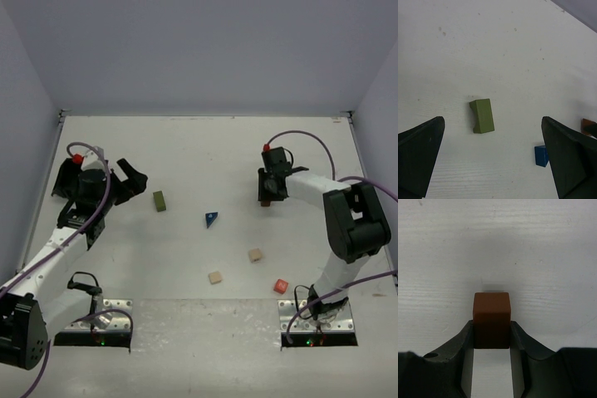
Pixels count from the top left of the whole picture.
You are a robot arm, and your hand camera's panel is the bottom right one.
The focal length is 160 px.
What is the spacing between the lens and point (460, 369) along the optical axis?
0.078 meters

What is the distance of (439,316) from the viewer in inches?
6.31

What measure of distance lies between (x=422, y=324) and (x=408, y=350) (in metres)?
0.038

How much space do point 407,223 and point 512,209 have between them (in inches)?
3.40

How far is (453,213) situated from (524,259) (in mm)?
69

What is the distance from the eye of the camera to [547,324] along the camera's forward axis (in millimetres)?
162

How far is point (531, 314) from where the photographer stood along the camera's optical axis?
15.9 centimetres

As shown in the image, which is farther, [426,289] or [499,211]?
[426,289]

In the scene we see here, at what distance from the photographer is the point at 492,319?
12.4 centimetres

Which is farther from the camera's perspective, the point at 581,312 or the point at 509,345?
the point at 581,312

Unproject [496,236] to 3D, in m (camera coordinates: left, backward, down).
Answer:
(0.001, -0.135, -0.052)

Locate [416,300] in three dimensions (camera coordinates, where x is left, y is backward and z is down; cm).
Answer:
(7.8, -15.5, 0.2)

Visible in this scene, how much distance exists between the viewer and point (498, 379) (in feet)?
0.610

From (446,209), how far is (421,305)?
8.9cm

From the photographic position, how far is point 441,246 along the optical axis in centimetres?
13.9

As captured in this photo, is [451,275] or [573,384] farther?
[451,275]

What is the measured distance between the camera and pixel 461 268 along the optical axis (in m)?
0.145
